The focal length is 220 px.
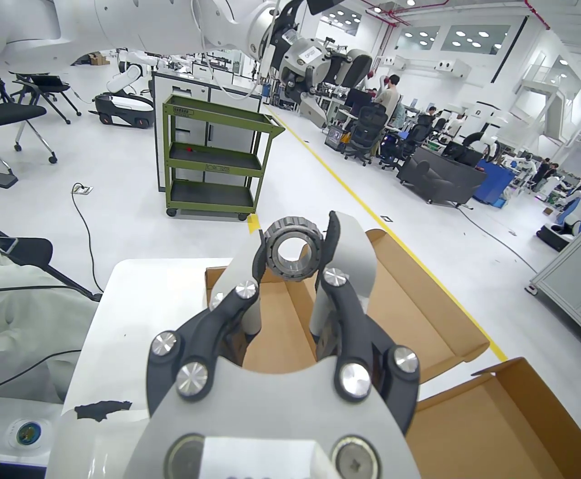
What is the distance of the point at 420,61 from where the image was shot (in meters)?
4.935

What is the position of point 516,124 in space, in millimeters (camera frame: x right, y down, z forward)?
(4193, -1894, 3524)

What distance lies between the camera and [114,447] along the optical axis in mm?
272

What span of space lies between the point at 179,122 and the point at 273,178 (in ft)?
3.585

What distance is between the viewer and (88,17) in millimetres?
260

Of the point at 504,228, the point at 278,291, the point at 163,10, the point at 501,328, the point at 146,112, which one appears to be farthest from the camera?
the point at 504,228

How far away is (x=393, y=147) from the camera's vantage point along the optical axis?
374.3 centimetres

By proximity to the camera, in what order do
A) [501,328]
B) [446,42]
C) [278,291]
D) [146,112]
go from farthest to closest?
[446,42] > [146,112] > [501,328] > [278,291]

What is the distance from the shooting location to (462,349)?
0.367 m

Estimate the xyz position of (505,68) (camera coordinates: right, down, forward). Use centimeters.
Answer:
(434.2, -317.0, 374.5)

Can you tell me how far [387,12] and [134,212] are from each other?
729.5 centimetres

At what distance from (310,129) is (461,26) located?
4.050m

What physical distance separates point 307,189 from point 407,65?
216.40 inches

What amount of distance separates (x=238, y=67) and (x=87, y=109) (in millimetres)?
3254

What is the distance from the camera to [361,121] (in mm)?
3266

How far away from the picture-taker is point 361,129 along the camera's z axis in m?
3.328

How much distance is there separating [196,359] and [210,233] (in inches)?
58.77

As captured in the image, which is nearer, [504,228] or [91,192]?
[91,192]

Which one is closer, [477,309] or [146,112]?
[477,309]

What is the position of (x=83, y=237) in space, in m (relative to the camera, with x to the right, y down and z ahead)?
(-1.155, 0.047, 1.186)

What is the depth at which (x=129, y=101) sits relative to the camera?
2411 millimetres

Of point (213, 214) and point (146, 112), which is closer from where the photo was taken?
point (213, 214)

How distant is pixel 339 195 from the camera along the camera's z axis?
2.401 m
